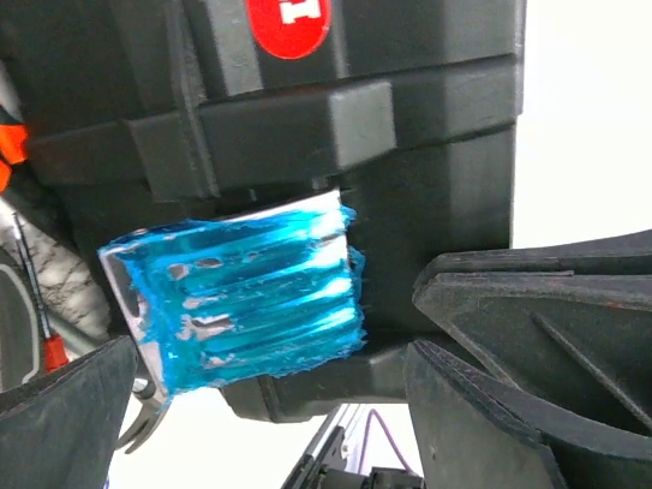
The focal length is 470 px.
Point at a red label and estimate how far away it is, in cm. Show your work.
Pixel: (289, 28)
Opposite edges: (252, 29), (328, 29)
Span in pixels = 328 - 252 = 76 px
Real span ~ 2.4 cm
Distance = focal length * real span / span in pixels = 470 * 2.4 / 76 = 14.8 cm
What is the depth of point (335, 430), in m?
0.644
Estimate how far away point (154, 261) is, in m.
0.172
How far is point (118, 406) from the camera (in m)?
0.133
